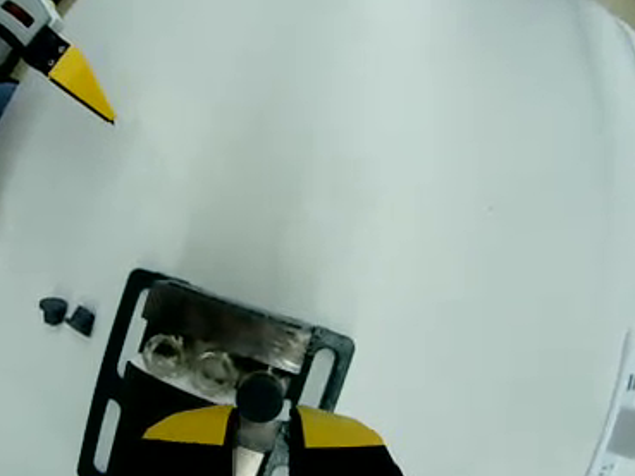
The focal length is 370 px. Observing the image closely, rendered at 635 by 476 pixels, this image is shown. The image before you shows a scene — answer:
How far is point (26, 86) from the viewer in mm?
215

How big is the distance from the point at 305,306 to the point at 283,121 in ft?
0.39

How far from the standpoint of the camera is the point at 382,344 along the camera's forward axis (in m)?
0.21

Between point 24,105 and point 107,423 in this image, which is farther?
point 24,105

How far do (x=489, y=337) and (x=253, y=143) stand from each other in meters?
0.20

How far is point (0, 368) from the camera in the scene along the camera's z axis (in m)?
0.17

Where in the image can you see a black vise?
(123, 390)

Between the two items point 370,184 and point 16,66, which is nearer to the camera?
point 370,184

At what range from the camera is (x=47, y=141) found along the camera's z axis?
8.17 inches

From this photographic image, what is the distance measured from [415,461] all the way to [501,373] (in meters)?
0.08

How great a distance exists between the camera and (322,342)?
19.6 centimetres

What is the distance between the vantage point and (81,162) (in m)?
0.21

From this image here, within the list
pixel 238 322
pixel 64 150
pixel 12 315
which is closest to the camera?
pixel 238 322

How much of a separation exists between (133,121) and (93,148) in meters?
0.03

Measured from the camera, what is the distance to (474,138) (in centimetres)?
24.0

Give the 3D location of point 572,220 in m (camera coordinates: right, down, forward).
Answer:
(0.204, -0.012, 0.238)

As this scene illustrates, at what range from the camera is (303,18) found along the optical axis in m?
0.25

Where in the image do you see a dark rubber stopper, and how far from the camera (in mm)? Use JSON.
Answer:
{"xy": [257, 396], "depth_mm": 132}

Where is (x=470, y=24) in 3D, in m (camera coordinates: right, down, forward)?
(0.145, -0.186, 0.267)
